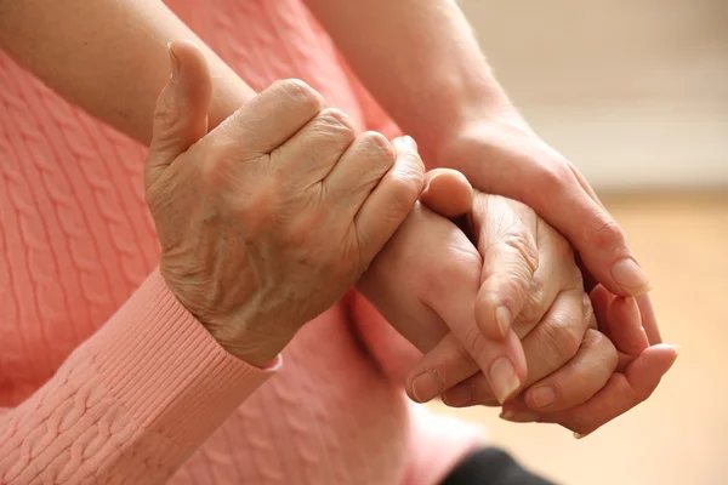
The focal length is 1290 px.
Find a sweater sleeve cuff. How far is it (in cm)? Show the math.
Location: (170, 366)
Edge pixels: (109, 320), (231, 412)
Size in the image = sqrt((231 - 109)^2 + (412 - 320)^2) = 153 px
True size: about 6.3 cm
Distance = focal length * true size / size in the image = 1290 * 6.3 / 153 = 53.1 cm
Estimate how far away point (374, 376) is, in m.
0.66
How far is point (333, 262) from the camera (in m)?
0.50
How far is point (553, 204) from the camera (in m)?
0.57
